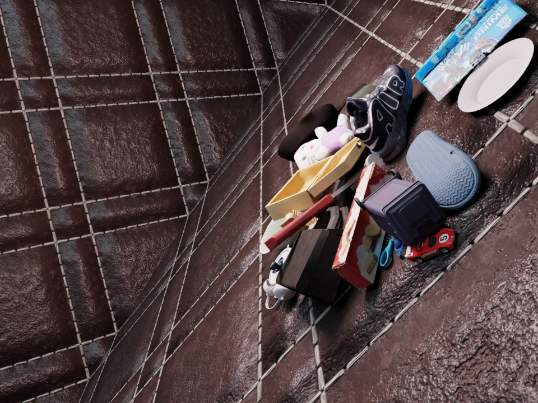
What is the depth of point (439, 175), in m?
0.881
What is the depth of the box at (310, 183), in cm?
129.3
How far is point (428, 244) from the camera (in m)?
0.821
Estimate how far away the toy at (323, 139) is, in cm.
147.3
